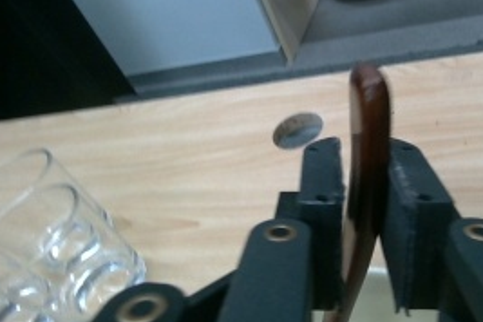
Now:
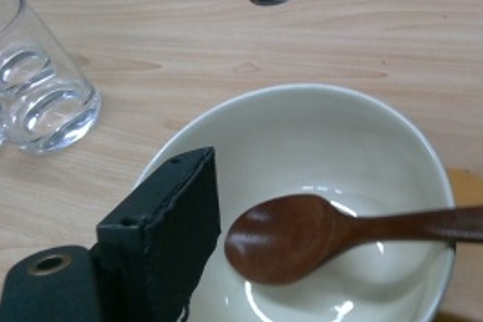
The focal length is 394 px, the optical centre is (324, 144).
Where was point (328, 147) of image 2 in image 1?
out of view
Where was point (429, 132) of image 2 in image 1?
hidden
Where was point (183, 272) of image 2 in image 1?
on the gripper
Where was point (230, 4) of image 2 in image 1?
[258, 150]
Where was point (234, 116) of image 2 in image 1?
hidden
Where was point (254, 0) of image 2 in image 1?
[278, 143]
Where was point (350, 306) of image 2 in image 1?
out of view
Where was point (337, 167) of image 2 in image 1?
out of view
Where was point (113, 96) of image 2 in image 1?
[156, 261]
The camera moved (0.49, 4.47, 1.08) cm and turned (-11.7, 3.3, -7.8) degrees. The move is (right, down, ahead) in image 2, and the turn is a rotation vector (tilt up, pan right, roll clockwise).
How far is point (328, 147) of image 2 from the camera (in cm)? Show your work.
Match in image 1: out of view, so can't triangulate
Depth by eye ≈ 18.4 cm
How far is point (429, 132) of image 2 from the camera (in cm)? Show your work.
Match in image 1: hidden, so can't triangulate
Depth by eye ≈ 23.0 cm
